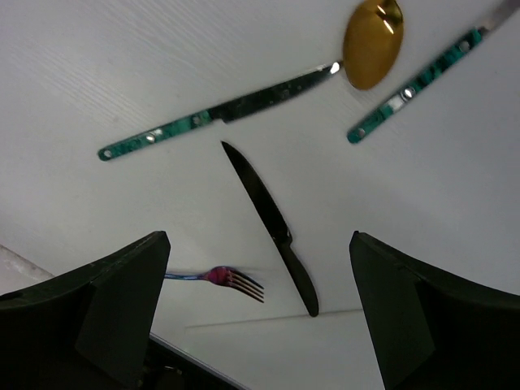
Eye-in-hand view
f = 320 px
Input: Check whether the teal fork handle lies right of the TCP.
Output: yes
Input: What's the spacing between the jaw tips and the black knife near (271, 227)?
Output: 16.6 cm
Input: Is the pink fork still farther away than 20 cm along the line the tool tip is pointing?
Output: no
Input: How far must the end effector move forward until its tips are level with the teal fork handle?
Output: 14.1 cm
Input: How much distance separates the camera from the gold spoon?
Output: 22.1 cm
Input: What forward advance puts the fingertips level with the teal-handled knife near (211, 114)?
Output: 14.7 cm
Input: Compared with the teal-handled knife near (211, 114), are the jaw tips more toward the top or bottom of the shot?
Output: bottom
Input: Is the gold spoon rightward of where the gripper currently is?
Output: yes
